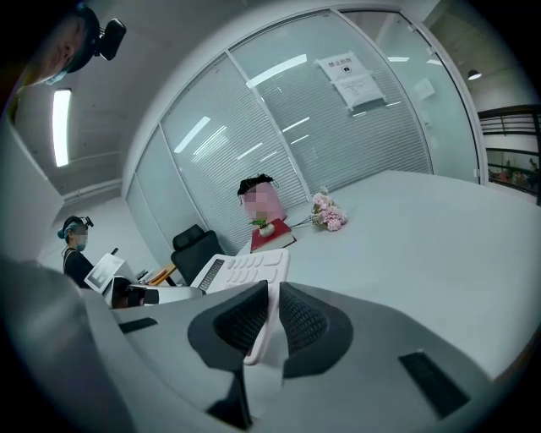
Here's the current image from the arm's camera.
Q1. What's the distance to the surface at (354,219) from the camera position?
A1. Roughly 40.9 cm

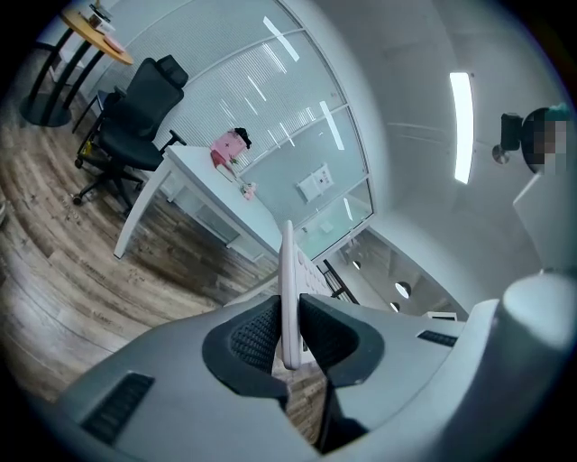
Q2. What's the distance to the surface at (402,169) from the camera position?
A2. Roughly 215.3 cm

